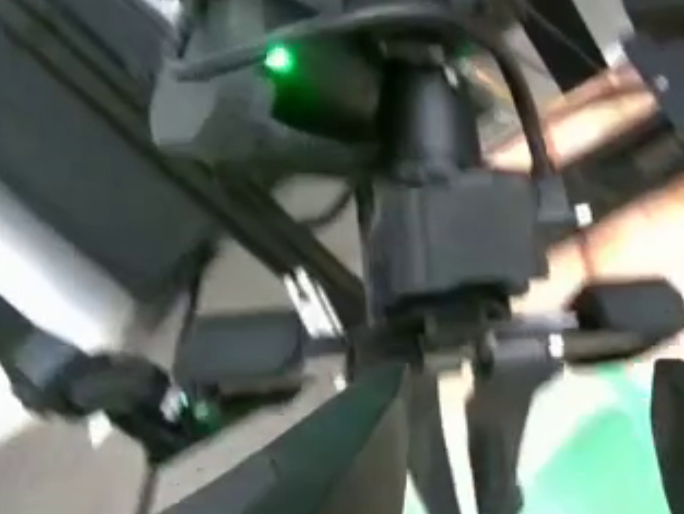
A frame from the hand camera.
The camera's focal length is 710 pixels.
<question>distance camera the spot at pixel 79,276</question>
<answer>approximately 3.16 meters</answer>
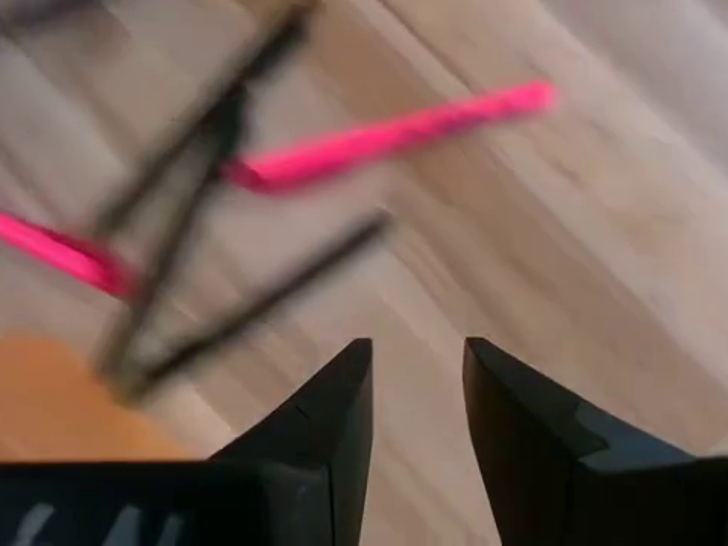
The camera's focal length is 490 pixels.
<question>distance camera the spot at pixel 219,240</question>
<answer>approximately 0.22 meters</answer>
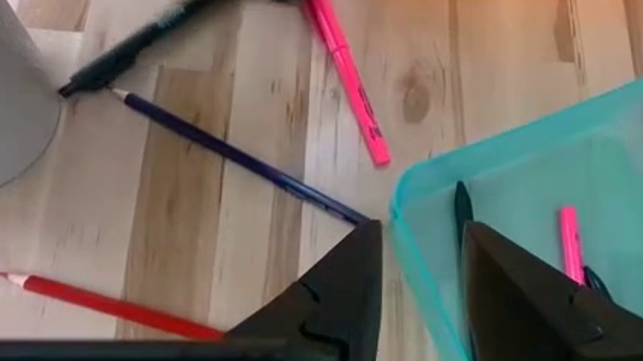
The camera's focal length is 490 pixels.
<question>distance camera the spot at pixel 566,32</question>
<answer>approximately 0.32 meters</answer>
